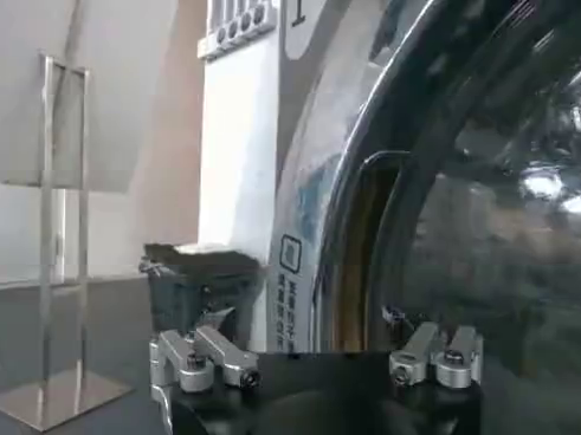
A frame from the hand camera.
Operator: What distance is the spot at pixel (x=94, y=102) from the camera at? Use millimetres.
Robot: approx. 1259 mm
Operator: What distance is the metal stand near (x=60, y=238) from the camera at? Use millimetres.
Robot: approx. 2782 mm
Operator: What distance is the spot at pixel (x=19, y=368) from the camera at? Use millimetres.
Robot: approx. 1409 mm
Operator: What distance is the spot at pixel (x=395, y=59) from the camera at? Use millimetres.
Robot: approx. 221 mm
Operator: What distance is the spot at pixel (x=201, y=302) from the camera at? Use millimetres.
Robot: approx. 1495 mm
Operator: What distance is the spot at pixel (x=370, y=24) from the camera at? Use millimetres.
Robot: approx. 231 mm
